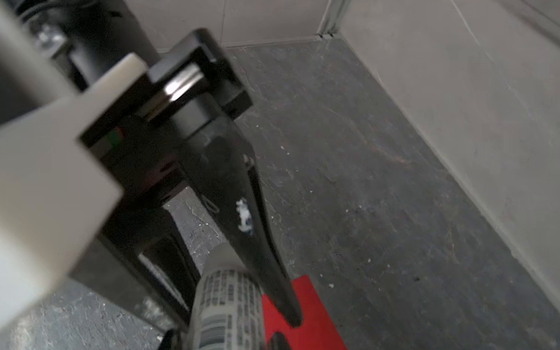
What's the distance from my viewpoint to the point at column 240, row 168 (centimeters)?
That's 11.3 cm.
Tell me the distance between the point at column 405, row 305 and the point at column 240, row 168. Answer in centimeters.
My estimate is 40.2 cm.
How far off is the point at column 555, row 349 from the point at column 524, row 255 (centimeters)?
12.8 cm
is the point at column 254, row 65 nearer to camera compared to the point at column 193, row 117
no
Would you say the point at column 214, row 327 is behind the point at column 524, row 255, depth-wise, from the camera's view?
no
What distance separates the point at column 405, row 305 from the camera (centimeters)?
About 44.2 cm.
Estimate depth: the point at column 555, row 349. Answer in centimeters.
It's about 46.6 cm away.
